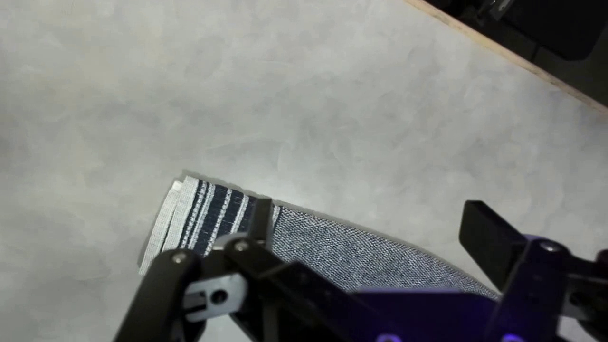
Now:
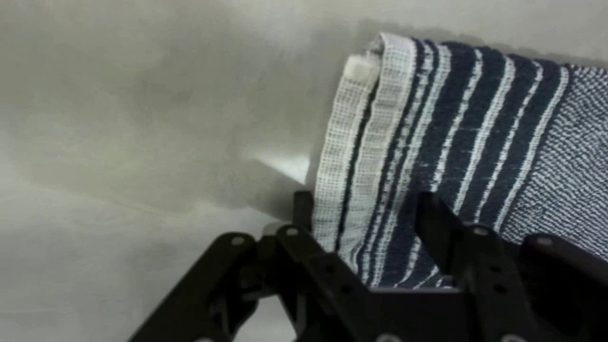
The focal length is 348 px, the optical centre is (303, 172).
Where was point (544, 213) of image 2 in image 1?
hidden
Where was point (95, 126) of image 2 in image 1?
[70, 183]
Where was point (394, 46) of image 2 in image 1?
[188, 181]
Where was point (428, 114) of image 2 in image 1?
[205, 210]
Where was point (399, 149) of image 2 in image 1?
[190, 222]
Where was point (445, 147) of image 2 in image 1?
[216, 227]
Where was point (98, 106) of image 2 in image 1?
[73, 177]
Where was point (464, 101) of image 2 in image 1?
[223, 209]
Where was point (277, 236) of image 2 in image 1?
on the gripper
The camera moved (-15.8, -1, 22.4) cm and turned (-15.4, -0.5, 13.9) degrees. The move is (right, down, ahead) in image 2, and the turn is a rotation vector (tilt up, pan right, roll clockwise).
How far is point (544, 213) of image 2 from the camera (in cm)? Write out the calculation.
In image 1: hidden, so can't triangulate
Depth ≈ 21.6 cm
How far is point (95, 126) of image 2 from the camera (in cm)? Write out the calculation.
In image 1: (70, 183)
Lens distortion: small
With the camera's turn undone = (70, 183) rotated by (15.4, 0.5, -13.9) degrees = (71, 145)
Disparity in x = 71 − 95 = -24 px
Pixels from centre = 71 − 303 = -232 px
Depth = (focal length × move right − pixels from centre × move ahead) / disparity = (348 × (-15.8) − (-232) × 22.4) / (-24) = (-5498.4 − (-5196.8)) / (-24) = -301.6 / (-24) = 12.6 cm
